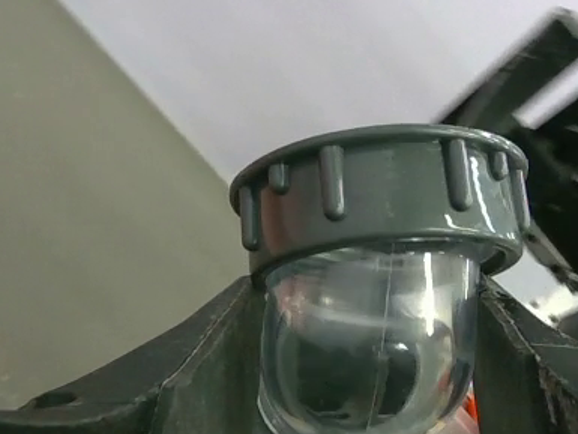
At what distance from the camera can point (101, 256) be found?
1.892 feet

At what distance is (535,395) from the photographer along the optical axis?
0.084 m

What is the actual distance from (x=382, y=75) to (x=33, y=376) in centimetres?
48.8

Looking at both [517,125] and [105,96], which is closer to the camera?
[517,125]

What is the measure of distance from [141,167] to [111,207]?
8.2 centimetres

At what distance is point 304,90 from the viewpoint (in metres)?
0.747

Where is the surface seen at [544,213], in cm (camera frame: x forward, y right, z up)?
(26.5, 12.1, 0.1)

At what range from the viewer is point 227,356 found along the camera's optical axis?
0.111 meters

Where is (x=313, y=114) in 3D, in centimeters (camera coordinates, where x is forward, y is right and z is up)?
(75.6, 3.2, 13.1)

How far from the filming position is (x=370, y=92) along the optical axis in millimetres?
723

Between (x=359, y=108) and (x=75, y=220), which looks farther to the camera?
(x=359, y=108)

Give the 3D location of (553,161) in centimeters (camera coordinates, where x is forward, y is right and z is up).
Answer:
(24.8, 11.7, 2.5)

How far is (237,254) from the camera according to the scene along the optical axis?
0.727 m

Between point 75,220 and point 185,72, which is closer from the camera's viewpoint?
point 75,220

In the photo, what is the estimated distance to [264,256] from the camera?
0.125 meters

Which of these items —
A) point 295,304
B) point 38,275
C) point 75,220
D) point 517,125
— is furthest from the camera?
point 75,220

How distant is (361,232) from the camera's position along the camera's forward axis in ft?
0.376

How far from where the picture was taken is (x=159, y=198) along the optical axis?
2.232 ft

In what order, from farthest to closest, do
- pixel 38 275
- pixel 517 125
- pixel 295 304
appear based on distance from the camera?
1. pixel 38 275
2. pixel 517 125
3. pixel 295 304

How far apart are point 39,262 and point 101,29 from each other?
0.364 m

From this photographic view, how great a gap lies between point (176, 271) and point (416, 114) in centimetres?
34.1

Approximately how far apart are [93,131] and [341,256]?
595 millimetres

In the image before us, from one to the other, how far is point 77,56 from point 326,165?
667 millimetres
